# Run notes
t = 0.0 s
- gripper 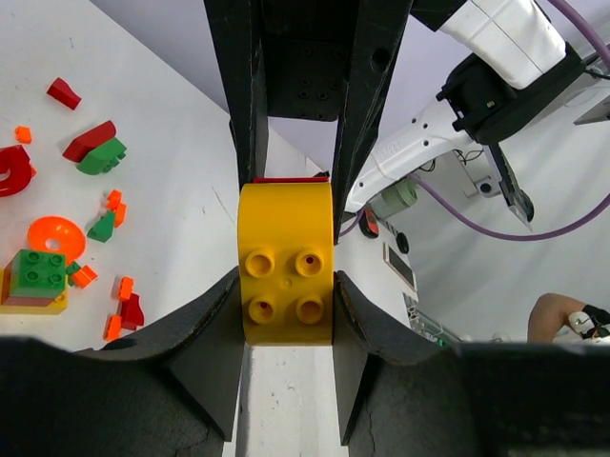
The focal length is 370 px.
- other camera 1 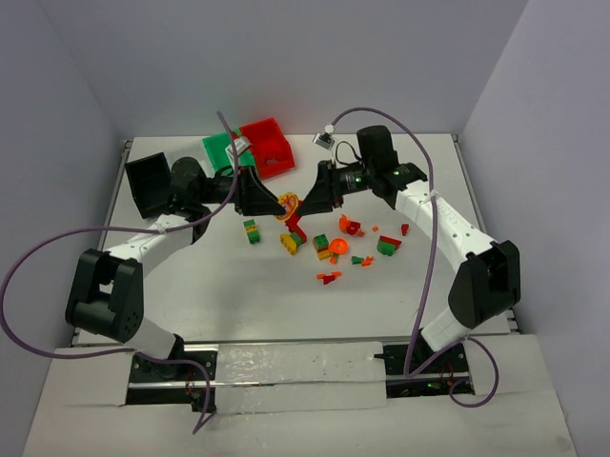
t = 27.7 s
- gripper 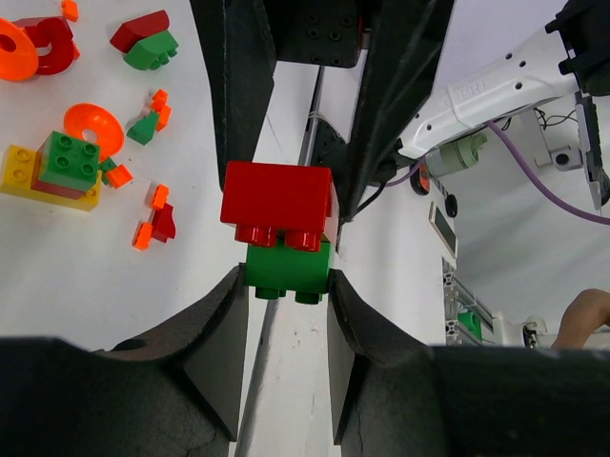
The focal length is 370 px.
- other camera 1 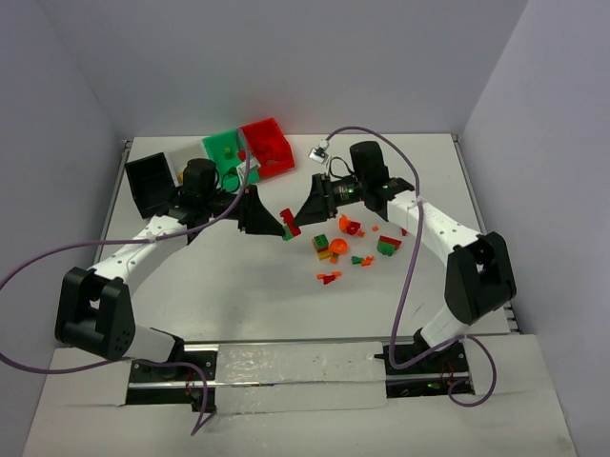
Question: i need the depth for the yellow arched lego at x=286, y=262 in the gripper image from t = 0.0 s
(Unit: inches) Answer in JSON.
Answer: {"estimate_in": 4.8}

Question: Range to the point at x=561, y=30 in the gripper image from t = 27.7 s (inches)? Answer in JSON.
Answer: {"estimate_in": 14.4}

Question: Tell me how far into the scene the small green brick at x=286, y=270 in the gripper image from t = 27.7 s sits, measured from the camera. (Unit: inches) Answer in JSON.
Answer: {"estimate_in": 5.2}

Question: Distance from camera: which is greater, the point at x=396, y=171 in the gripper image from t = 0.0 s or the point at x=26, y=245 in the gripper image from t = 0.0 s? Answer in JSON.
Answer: {"estimate": "point at x=396, y=171 in the gripper image from t = 0.0 s"}

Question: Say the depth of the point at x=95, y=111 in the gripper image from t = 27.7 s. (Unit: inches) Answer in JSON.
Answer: {"estimate_in": 12.3}

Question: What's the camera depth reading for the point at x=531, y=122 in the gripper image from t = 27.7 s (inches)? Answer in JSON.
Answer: {"estimate_in": 31.6}

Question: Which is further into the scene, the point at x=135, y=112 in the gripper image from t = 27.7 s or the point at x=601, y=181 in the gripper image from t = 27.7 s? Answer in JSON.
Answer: {"estimate": "point at x=601, y=181 in the gripper image from t = 27.7 s"}

